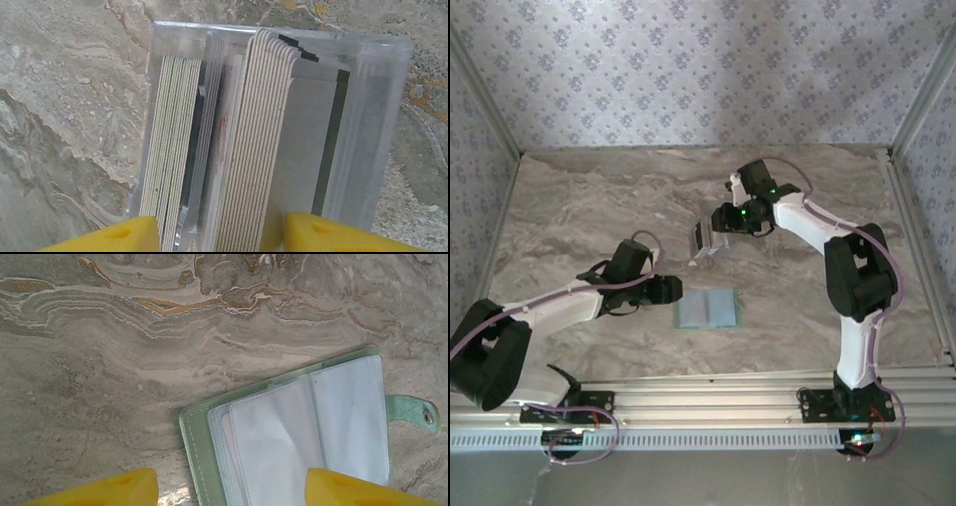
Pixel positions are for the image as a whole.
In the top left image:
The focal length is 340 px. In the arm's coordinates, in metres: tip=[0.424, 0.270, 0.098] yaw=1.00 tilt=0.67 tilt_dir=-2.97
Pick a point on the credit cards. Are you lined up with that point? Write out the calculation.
Credit cards: pixel (241, 154)
Where the gripper would land if lowered vertically: (221, 229)
Gap right in the picture ~ 0.009 m
Gap up in the picture ~ 0.021 m
Picture right, in the arm's axes = (cos(yaw), sin(yaw)) = (cos(1.00), sin(1.00)) = (0.540, 0.841)
Picture up, in the arm's axes = (-sin(yaw), cos(yaw)) = (-0.841, 0.540)
Move = gap right * picture right + gap up * picture up = 0.009 * (0.540, 0.841) + 0.021 * (-0.841, 0.540) = (-0.013, 0.019) m
New position = tip + move = (0.424, 0.270) + (-0.013, 0.019) = (0.411, 0.289) m
Length of the move = sqrt((-0.013)**2 + 0.019**2) = 0.023 m
Lined up (within 0.02 m)? 0.023 >= 0.02, so no
